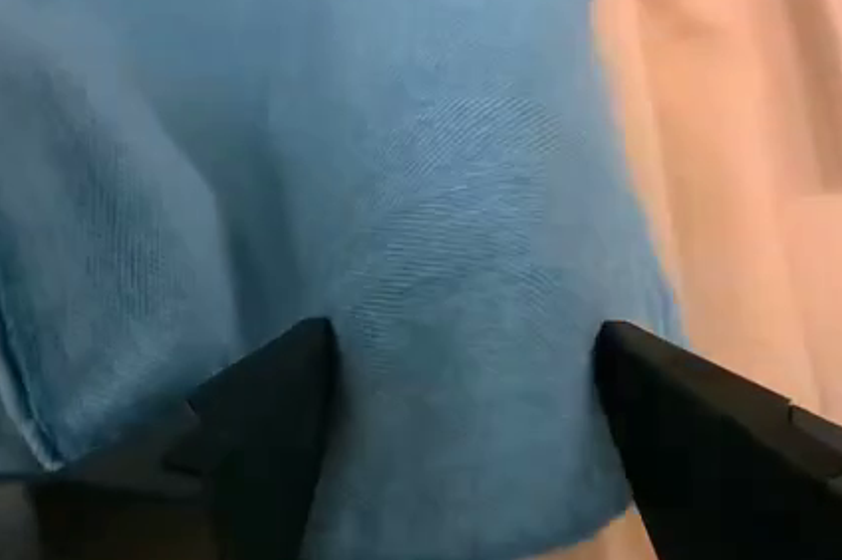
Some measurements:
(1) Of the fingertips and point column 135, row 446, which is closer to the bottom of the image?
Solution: point column 135, row 446
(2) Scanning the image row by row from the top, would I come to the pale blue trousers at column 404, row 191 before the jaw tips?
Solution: yes
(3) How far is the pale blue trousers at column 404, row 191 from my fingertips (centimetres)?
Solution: 3.0
